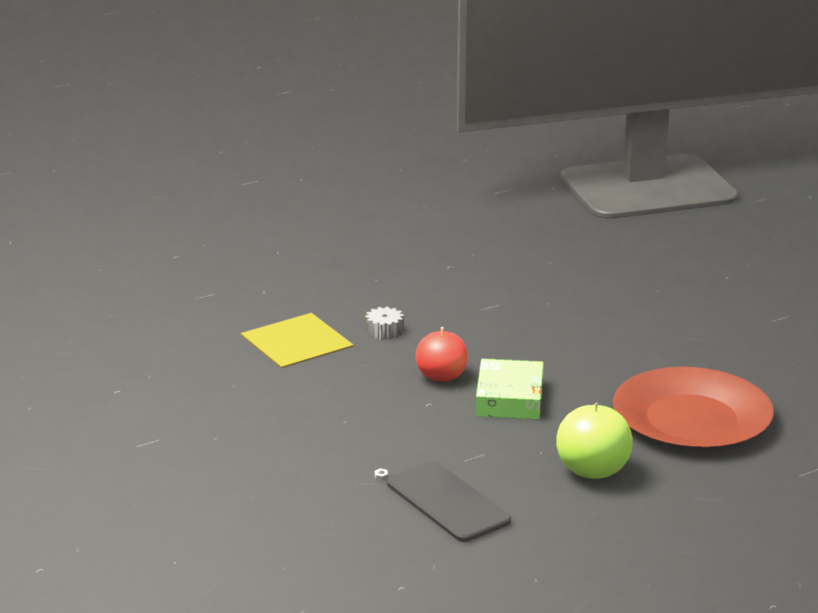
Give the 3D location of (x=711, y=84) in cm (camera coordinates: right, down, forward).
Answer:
(42.6, -31.4, 277.7)

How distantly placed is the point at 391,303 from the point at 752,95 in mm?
664

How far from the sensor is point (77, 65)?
10.764 ft

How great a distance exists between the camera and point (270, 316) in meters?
2.472

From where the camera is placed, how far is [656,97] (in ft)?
9.059

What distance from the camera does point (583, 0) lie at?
2663 millimetres

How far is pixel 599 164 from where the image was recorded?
2882mm

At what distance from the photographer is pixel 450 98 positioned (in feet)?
10.318

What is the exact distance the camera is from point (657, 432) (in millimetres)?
2203

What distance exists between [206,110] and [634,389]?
1.083 meters

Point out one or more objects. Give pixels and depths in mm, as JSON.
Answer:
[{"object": "box", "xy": [510, 389], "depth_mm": 2252}, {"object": "phone", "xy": [449, 501], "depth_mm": 2077}]

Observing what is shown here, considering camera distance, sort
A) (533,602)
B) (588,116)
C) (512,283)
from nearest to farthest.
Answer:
(533,602) < (512,283) < (588,116)

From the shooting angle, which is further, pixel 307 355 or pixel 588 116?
pixel 588 116

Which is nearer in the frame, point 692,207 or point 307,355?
point 307,355

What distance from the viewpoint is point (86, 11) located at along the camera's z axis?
11.570 ft

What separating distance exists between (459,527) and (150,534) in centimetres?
32.0

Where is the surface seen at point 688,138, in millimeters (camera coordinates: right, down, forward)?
(426, -256, 2997)

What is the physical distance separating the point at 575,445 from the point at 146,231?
843 millimetres
